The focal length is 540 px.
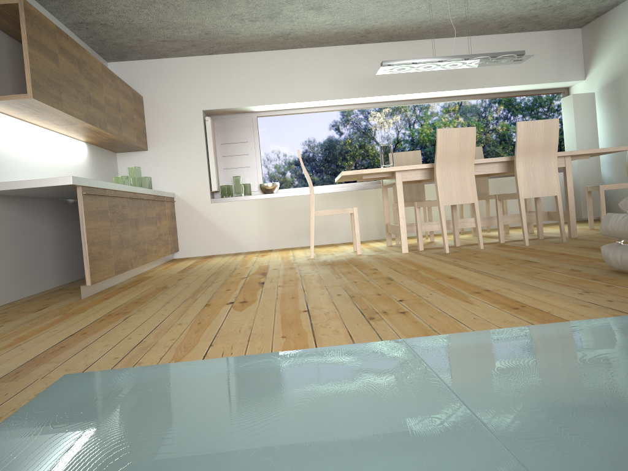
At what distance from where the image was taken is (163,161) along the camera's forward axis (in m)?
6.65

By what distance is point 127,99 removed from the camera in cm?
590

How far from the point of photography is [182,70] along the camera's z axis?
6.65m

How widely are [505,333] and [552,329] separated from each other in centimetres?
16

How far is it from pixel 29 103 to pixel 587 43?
6.38 m

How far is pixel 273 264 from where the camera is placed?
4.86 meters

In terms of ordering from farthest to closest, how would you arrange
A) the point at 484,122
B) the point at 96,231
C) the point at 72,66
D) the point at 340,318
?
the point at 484,122, the point at 72,66, the point at 96,231, the point at 340,318

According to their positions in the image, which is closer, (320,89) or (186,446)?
(186,446)

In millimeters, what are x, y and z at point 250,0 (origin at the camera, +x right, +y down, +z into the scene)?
(-592, -2042, 5072)

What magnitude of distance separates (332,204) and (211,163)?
5.18 ft

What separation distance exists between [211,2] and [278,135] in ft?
7.70

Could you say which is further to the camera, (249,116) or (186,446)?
(249,116)

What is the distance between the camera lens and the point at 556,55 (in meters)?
6.93

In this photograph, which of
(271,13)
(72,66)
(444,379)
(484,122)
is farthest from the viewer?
(484,122)

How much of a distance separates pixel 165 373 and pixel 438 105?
20.8 feet

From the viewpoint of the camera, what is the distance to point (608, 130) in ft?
21.5

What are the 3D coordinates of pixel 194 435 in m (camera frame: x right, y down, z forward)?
(-0.26, 0.46, 1.17)

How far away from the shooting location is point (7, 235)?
3819mm

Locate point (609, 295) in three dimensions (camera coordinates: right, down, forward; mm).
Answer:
(1209, 312, 2227)

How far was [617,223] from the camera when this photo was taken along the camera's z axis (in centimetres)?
264

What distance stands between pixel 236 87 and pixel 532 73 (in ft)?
12.3

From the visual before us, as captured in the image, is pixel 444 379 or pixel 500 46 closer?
pixel 444 379

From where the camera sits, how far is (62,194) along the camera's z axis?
4199 millimetres
